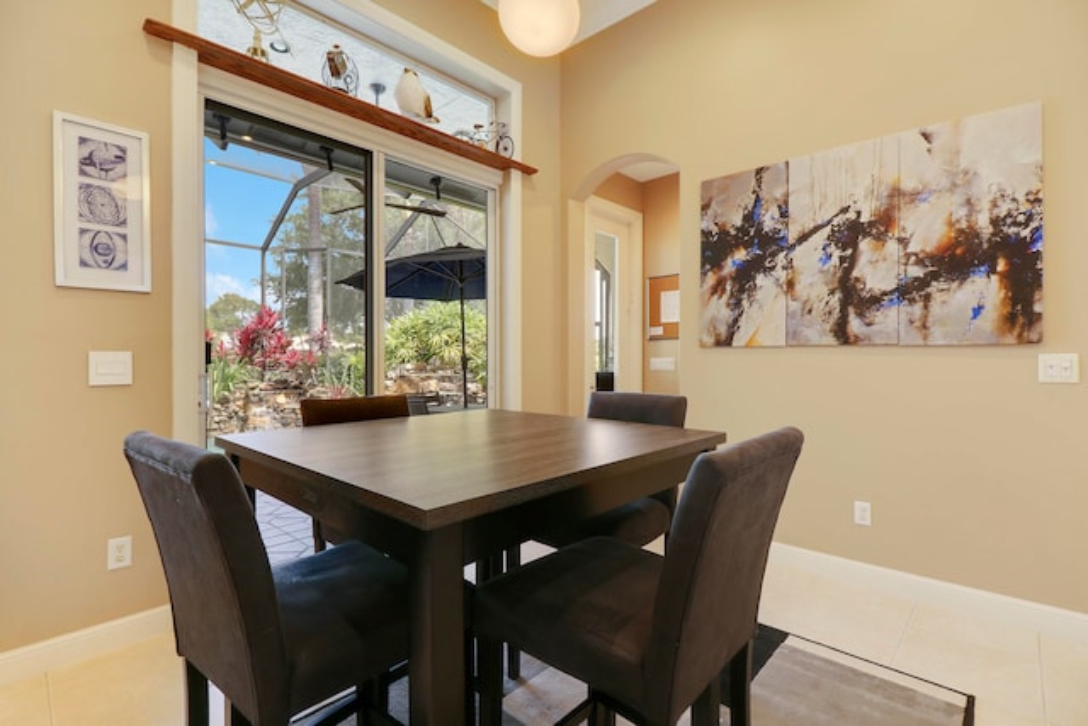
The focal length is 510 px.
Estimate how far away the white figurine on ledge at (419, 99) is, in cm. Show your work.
Opposite edges: (404, 68), (432, 123)
True span ≈ 37.5 cm
Apparent span = √((432 − 404)² + (123 − 68)²) = 62 px
Depth = focal length × true span / apparent span = 510 × 37.5 / 62 = 308.5 cm
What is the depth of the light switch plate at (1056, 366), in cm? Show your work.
Opposite edges: (1037, 368), (1079, 368)
True span ≈ 17.2 cm
Apparent span = 1079 − 1037 = 42 px
Depth = focal length × true span / apparent span = 510 × 17.2 / 42 = 208.9 cm
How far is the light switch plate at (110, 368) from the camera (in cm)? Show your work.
Opposite edges: (87, 368), (133, 368)
True span ≈ 17.7 cm
Apparent span = 133 − 87 = 46 px
Depth = focal length × true span / apparent span = 510 × 17.7 / 46 = 196.2 cm
